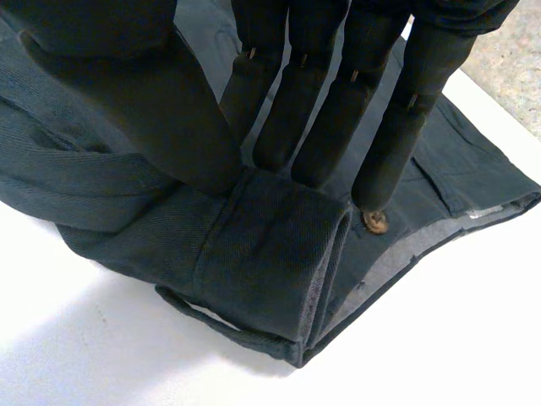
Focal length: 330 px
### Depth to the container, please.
No container in view, so I can't say.

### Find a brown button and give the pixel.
(x=374, y=222)

